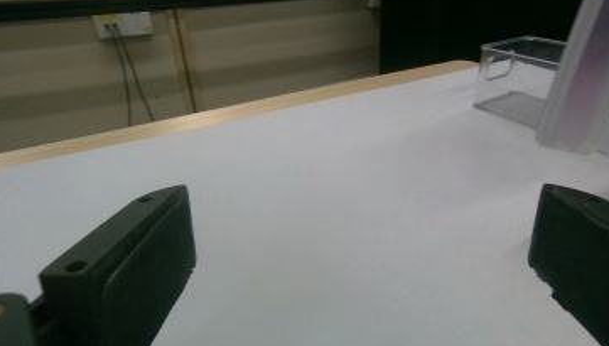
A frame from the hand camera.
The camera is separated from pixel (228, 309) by 8.2 in.
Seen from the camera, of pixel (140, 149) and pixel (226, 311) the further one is pixel (140, 149).
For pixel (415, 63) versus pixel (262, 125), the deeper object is pixel (415, 63).
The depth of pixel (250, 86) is 64.1 in.
